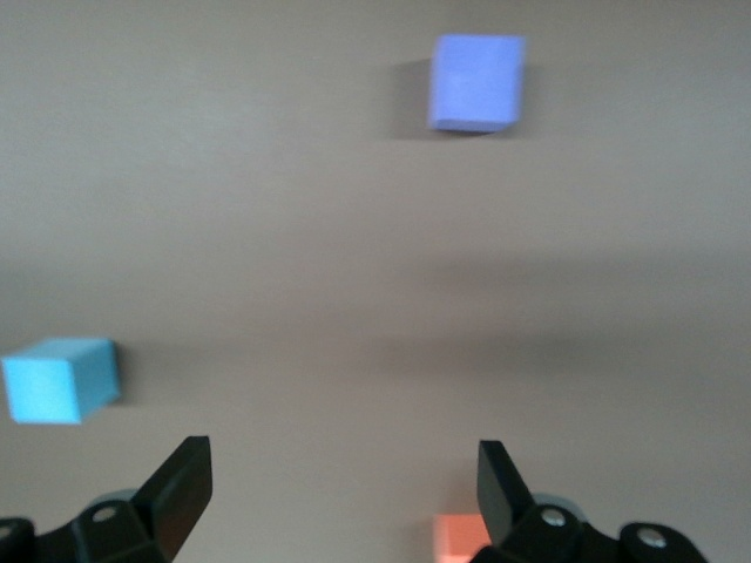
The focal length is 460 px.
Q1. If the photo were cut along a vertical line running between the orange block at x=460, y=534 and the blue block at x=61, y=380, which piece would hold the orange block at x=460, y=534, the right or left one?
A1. right

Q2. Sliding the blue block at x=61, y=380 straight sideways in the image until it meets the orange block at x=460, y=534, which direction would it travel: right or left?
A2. right

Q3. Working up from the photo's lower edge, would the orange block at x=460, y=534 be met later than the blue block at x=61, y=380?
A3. no

